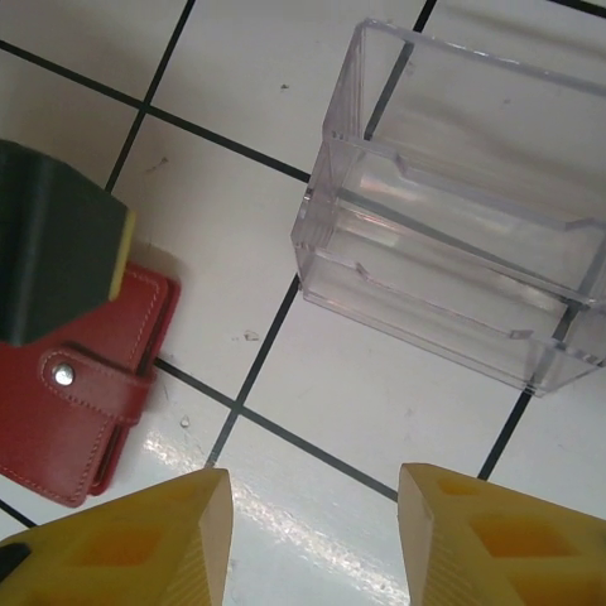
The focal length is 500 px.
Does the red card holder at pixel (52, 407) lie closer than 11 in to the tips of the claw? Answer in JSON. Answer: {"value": true}
